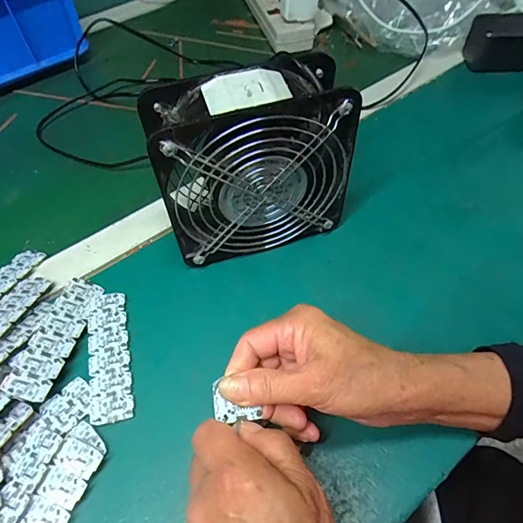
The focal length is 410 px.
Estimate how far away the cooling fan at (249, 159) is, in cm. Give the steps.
Endpoints: (148, 158), (361, 101)
True span ≈ 17.8 cm
Apparent span = √((361 − 148)² + (158 − 101)²) = 220 px
Depth = focal length × true span ÷ apparent span = 410 × 17.8 ÷ 220 = 33.2 cm
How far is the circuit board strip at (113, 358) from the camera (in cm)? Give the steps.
Endpoints: (109, 293), (112, 423)
True span ≈ 10.2 cm
Apparent span = √((112 − 109)² + (423 − 293)²) = 130 px
Depth = focal length × true span ÷ apparent span = 410 × 10.2 ÷ 130 = 32.2 cm
